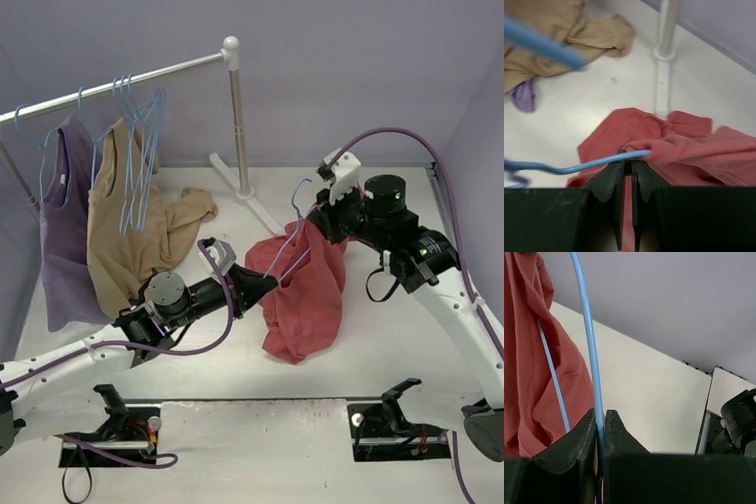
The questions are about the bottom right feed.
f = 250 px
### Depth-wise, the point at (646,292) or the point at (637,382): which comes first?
the point at (637,382)

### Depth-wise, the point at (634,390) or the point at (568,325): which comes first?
the point at (634,390)

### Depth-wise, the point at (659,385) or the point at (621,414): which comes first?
the point at (621,414)

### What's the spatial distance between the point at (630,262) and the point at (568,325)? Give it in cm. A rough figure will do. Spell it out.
twenty-two centimetres

